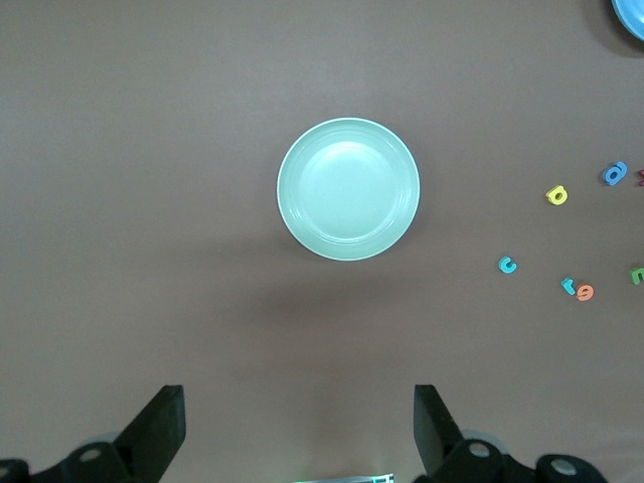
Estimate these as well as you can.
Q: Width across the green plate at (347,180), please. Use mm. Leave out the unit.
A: 197
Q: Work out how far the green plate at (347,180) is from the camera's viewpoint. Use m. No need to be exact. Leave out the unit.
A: 0.56
